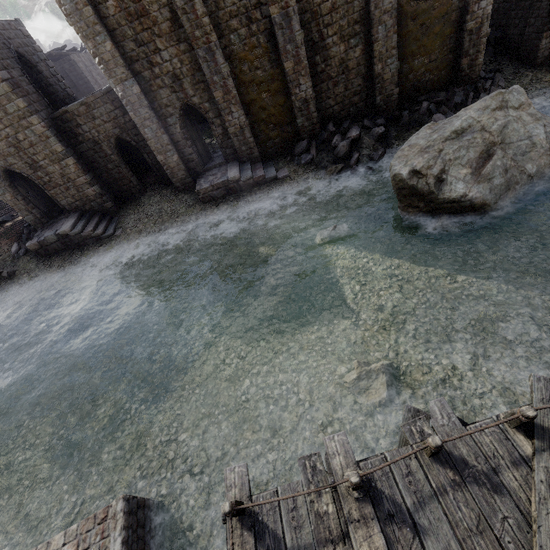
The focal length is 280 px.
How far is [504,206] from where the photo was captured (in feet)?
37.7

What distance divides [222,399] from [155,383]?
316cm

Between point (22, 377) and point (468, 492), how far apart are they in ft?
58.1

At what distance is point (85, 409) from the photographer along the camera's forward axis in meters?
11.0

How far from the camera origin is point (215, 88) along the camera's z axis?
1564 cm

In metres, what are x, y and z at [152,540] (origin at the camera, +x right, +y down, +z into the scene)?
(-3.08, 6.68, 6.91)

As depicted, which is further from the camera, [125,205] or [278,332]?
[125,205]

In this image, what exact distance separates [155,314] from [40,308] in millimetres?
8534

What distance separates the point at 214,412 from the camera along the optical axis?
31.0ft

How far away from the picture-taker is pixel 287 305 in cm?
1174

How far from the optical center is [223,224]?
1680 centimetres

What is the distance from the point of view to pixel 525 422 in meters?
4.52

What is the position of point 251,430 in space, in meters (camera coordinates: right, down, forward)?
(-0.74, 4.88, 8.66)

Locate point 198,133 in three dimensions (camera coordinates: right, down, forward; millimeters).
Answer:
(-5177, -9623, 18719)

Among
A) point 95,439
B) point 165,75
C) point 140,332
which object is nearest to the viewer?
point 95,439

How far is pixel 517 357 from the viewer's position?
786 cm

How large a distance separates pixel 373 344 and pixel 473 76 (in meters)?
18.4

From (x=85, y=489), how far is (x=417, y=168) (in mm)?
16450

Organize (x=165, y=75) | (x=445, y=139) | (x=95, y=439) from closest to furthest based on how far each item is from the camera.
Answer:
1. (x=95, y=439)
2. (x=445, y=139)
3. (x=165, y=75)

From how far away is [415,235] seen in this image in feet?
40.5

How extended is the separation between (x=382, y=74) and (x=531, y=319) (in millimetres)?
15323

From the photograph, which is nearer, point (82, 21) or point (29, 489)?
point (29, 489)

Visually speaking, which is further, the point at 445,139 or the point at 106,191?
the point at 106,191
